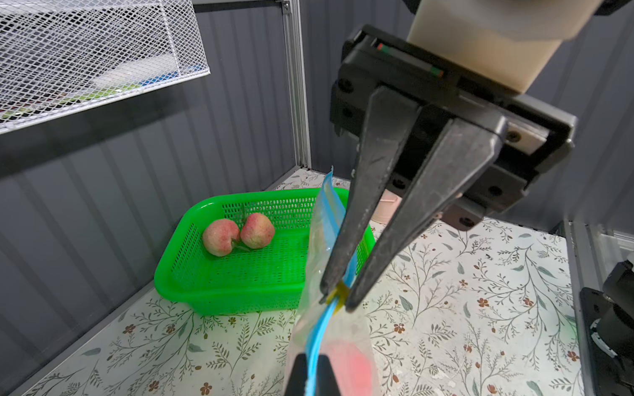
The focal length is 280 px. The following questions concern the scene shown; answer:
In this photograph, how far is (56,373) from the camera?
43.4 cm

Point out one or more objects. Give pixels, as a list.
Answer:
- green perforated basket (244, 279)

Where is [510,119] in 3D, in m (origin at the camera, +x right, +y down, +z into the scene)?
(0.077, -0.029, 0.114)

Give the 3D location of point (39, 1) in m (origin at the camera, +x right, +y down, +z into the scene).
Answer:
(-0.289, -0.192, 0.300)

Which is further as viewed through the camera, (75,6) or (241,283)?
(241,283)

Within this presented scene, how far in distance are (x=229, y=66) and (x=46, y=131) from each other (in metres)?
0.365

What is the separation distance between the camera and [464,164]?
0.346ft

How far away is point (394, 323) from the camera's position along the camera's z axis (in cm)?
47.6

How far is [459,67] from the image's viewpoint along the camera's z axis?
0.126 meters

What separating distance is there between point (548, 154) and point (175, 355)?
1.739 ft

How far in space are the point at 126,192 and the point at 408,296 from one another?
54.5 cm

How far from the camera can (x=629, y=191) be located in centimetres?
58.4

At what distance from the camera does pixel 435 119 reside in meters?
0.113

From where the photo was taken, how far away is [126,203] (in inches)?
20.26

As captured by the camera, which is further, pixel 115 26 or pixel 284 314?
pixel 284 314

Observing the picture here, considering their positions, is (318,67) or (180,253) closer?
(180,253)

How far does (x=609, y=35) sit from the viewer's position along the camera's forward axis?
0.501 meters

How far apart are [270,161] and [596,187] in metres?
0.780
